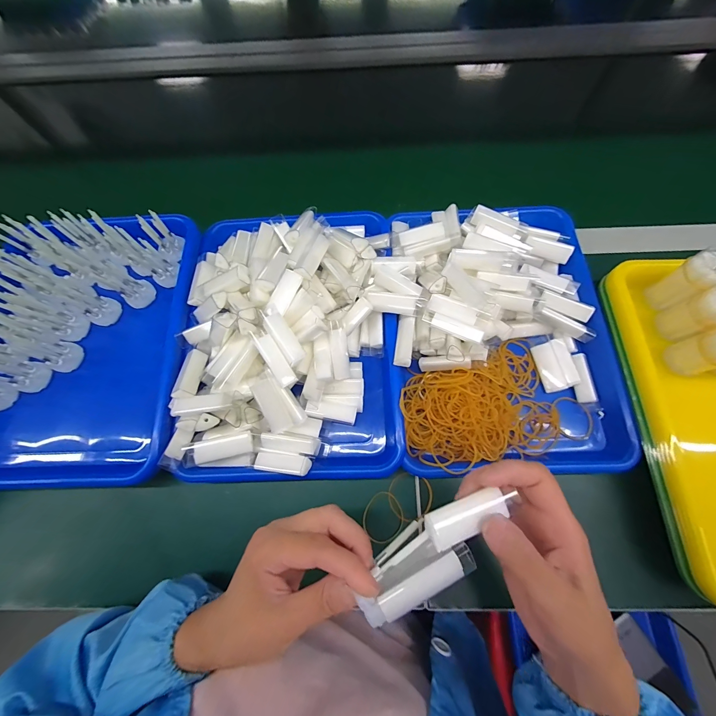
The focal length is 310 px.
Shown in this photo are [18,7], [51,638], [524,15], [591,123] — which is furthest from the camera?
[591,123]

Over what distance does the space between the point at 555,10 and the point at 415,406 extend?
1.535 metres

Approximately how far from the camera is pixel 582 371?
352 millimetres

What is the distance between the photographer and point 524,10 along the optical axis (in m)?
1.061

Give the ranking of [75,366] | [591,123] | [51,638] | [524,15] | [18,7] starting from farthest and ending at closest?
[591,123] > [524,15] > [18,7] > [75,366] > [51,638]

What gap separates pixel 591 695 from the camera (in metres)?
0.199

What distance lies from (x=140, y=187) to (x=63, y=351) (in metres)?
1.500

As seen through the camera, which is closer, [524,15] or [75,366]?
[75,366]

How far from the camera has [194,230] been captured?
413mm

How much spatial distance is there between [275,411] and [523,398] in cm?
27.3

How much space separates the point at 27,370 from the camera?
1.180 feet

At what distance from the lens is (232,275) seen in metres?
0.338

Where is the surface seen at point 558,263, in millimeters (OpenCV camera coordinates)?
(253, -119, 394)

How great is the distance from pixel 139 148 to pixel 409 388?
1.733 metres

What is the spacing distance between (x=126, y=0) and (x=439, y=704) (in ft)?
5.040

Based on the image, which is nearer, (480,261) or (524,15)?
(480,261)

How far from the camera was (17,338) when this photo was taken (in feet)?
1.194

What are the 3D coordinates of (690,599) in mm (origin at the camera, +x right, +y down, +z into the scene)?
(305, 221, 287)

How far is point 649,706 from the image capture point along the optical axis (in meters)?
0.220

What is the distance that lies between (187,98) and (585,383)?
1.586m

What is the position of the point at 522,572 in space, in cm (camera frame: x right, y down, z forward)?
(9.8, 12.7, 18.5)

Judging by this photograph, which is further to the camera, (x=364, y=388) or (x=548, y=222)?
(x=548, y=222)

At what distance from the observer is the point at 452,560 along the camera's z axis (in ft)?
0.645
